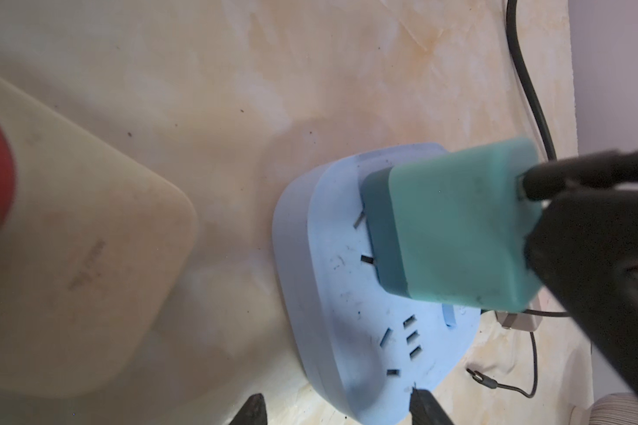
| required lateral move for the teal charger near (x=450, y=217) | right |
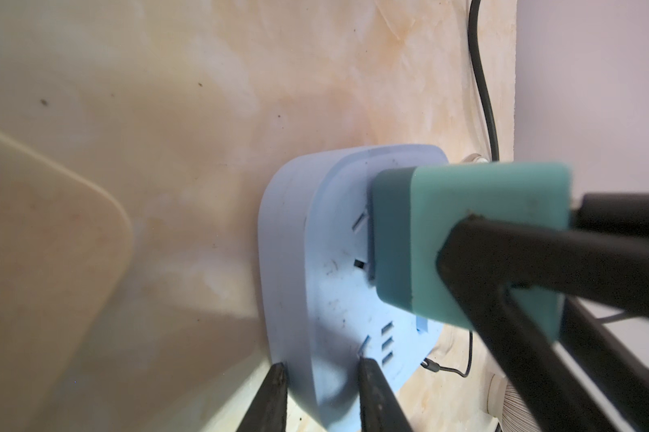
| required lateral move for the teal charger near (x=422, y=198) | right |
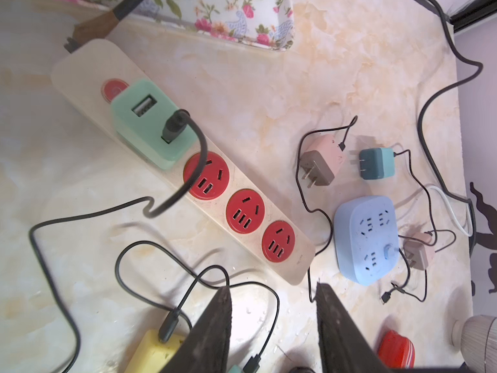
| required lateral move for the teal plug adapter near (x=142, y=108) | left |
